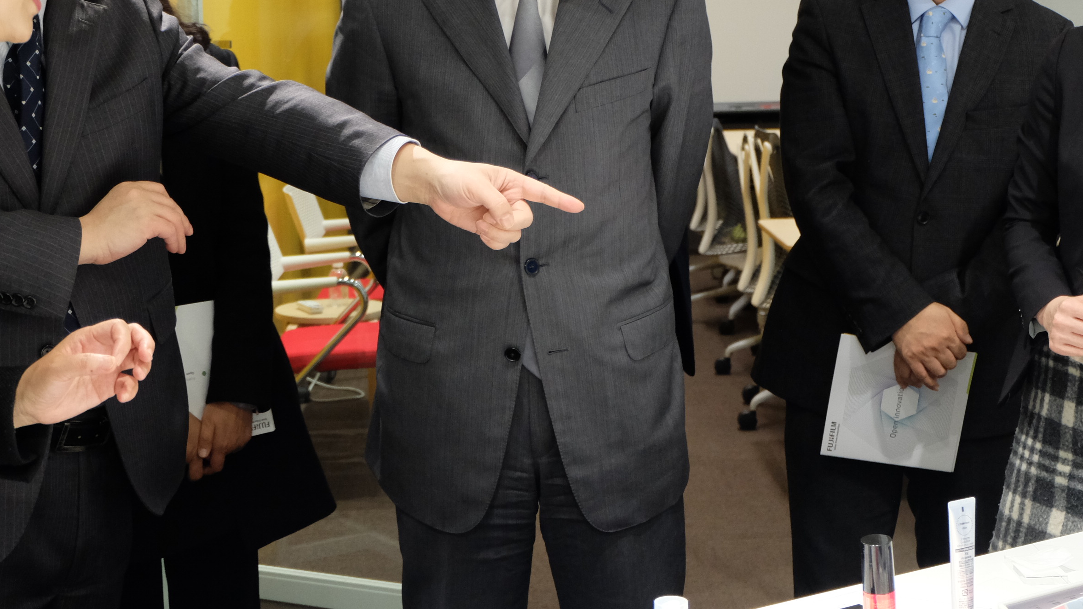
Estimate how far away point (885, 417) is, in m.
2.73
